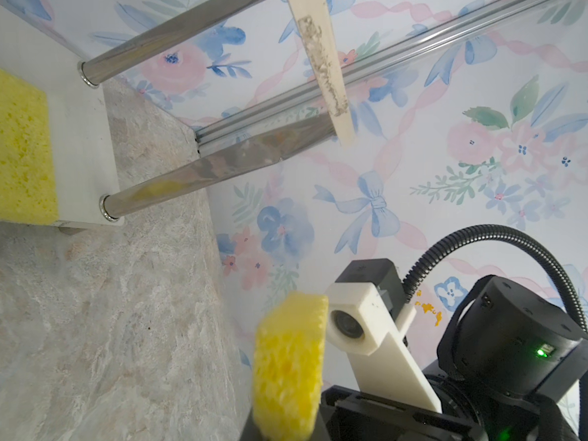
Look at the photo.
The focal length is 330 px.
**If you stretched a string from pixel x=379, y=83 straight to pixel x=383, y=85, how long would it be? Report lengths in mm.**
12

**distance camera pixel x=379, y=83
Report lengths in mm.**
782

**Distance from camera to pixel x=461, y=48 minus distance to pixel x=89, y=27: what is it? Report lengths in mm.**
252

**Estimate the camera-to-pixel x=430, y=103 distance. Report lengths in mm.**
746

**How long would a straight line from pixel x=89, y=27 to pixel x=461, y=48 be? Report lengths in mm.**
717

